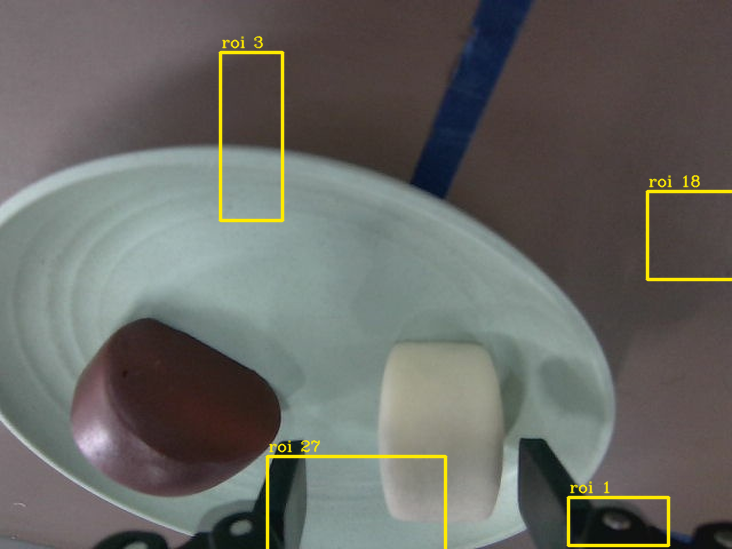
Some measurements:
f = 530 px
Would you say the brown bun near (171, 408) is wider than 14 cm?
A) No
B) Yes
A
